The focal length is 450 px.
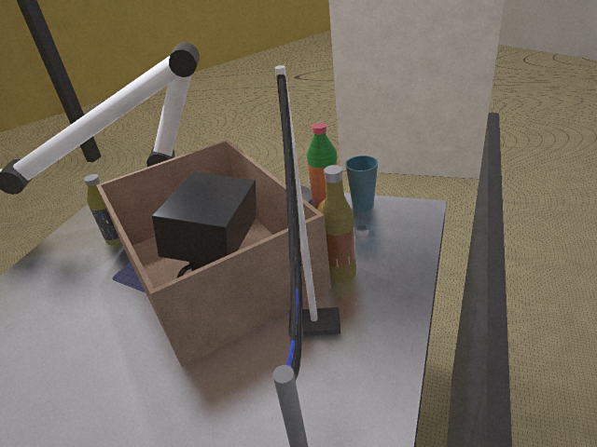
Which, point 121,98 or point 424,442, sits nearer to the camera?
point 121,98

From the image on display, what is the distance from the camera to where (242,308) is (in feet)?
2.476

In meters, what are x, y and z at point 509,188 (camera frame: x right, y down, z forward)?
(1.024, -0.169, 2.188)

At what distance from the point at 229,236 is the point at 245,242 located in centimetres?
20.8

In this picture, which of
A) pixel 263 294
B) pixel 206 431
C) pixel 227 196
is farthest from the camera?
pixel 227 196

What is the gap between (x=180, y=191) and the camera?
0.853 metres

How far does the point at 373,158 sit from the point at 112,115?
1.928 ft

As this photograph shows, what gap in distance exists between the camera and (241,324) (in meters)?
0.771

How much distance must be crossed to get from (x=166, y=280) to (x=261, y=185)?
0.275 m

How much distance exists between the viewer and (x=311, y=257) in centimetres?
78.6

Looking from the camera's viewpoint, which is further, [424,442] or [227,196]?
[424,442]

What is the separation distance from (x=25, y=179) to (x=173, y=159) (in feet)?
1.163

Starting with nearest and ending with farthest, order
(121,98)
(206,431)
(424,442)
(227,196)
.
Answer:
(206,431) → (227,196) → (121,98) → (424,442)

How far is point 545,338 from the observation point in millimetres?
1476

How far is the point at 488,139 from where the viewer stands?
2.685ft

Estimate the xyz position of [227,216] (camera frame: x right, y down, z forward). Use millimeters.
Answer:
(-124, -12, 785)

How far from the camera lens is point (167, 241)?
0.802 metres

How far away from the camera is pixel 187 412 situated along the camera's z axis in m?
0.678

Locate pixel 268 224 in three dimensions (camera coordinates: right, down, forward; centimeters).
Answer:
(-6.8, 0.3, 100.7)

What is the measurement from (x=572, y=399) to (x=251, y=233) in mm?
1055

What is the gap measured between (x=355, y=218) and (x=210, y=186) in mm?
343

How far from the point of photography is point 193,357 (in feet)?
2.451
